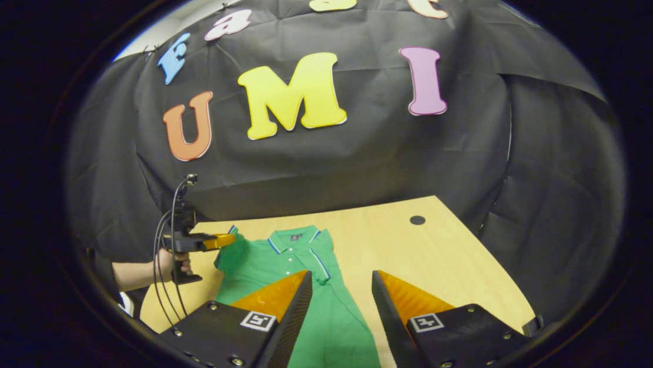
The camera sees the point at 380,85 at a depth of 52 centimetres.
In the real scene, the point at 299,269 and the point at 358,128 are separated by 51 centimetres, point to point.
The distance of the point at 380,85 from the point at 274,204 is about 64 centimetres.
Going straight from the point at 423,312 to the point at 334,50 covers 73 centimetres.
